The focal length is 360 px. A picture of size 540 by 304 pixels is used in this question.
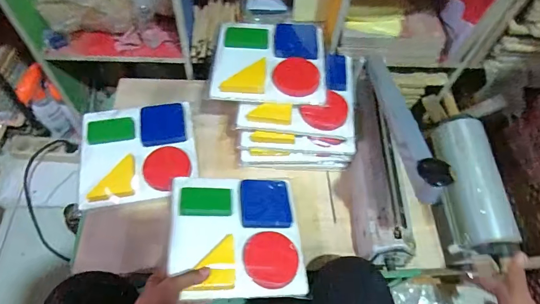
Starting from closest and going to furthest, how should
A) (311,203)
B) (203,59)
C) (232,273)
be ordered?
(232,273)
(311,203)
(203,59)

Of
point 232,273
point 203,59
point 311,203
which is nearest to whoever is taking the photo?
point 232,273

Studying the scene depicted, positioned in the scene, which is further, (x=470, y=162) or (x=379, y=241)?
(x=470, y=162)

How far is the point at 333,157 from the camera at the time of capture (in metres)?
0.66

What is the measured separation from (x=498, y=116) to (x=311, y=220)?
690 millimetres

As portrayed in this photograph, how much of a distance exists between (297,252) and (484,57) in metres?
0.58

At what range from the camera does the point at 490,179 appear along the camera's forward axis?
0.78 metres

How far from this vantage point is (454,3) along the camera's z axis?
0.74 m

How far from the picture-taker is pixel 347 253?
0.61 m

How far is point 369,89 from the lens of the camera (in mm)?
683

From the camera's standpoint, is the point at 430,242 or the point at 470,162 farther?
the point at 470,162

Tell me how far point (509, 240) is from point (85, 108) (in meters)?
1.01

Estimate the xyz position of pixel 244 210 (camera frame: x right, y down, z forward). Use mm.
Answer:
(-42, 96, 595)

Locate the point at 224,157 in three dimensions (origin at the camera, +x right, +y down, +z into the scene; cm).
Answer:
(-8.7, 1.0, 68.3)

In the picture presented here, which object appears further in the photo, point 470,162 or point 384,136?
point 470,162

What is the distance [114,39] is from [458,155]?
0.79 m

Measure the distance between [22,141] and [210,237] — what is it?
78.6cm

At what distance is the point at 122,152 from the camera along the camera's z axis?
2.179ft

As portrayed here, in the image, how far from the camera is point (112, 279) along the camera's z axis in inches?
20.83

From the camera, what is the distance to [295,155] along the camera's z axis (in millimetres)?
654

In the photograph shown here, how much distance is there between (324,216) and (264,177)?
12.9 cm

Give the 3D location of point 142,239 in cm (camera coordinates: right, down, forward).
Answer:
(-21.3, 14.6, 60.3)

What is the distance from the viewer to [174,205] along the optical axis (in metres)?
0.58
